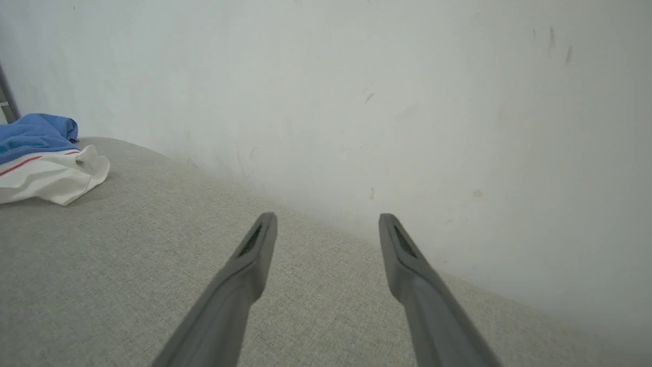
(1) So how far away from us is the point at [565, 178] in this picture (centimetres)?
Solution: 24.5 centimetres
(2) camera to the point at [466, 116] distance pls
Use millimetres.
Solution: 273 millimetres
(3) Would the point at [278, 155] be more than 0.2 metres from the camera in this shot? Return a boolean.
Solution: true
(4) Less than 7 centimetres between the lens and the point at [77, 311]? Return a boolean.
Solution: false
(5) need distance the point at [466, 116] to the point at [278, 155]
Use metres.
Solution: 0.287 metres
